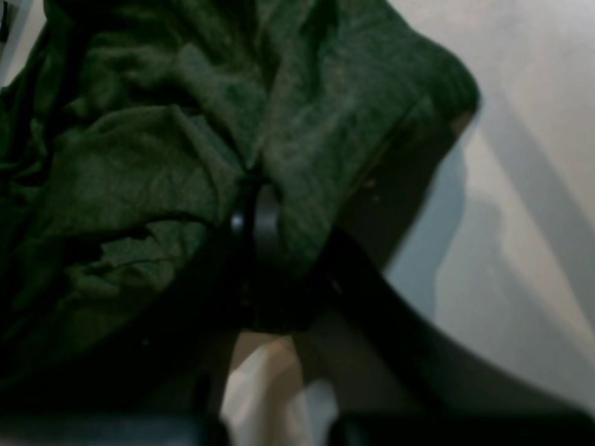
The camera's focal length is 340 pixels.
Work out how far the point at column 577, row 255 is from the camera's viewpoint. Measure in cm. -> 9.3 cm.
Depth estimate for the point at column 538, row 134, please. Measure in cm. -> 9.9 cm.
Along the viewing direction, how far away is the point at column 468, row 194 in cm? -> 10.9 cm.
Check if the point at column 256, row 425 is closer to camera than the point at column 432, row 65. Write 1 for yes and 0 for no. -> 0
